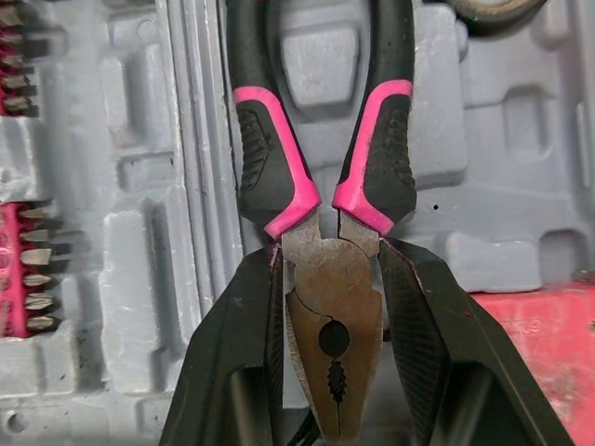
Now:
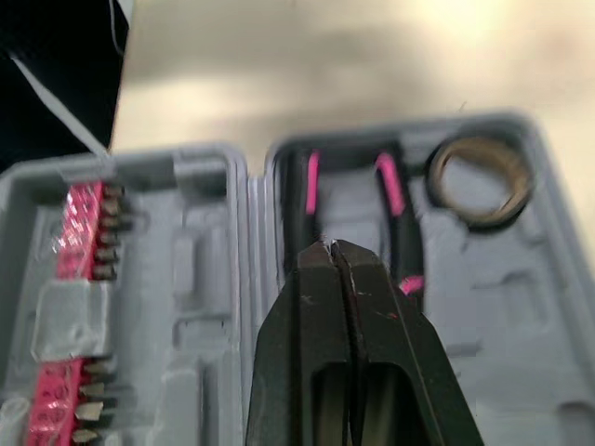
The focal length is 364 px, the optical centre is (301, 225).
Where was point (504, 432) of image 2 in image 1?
[480, 262]
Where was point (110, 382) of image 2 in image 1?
[57, 228]
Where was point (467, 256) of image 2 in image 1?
[464, 67]
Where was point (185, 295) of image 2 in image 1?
[122, 129]
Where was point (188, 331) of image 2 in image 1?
[135, 171]
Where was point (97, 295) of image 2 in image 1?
[15, 133]
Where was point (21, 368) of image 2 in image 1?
out of view
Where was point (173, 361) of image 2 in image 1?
[118, 203]
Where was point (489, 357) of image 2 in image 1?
[475, 186]
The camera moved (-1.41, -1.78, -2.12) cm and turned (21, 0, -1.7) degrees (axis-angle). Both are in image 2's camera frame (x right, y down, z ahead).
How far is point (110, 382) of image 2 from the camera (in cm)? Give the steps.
In image 1: (57, 228)
Lens distortion: small
Corrected for the turn = (57, 228) rotated by (-21, 0, 1.7) degrees = (38, 360)
Disparity in x = 38 - 110 = -72 px
Pixels from centre = 38 - 301 = -263 px
Depth = (focal length × move right - pixels from centre × move ahead) / disparity = (364 × (-1.41) - (-263) × (-2.12)) / (-72) = (-513.24 - 557.56) / (-72) = -1070.8 / (-72) = 14.9 cm
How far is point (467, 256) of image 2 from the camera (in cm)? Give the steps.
In image 1: (464, 67)
Lens distortion: small
Corrected for the turn = (464, 67) rotated by (-21, 0, 1.7) degrees = (453, 214)
Disparity in y = 214 - 256 = -42 px
Pixels from centre = 214 - 225 = -11 px
Depth = (focal length × move down - pixels from centre × move ahead) / disparity = (364 × (-1.78) - (-11) × (-2.12)) / (-42) = (-647.92 - 23.32) / (-42) = -671.24 / (-42) = 16.0 cm
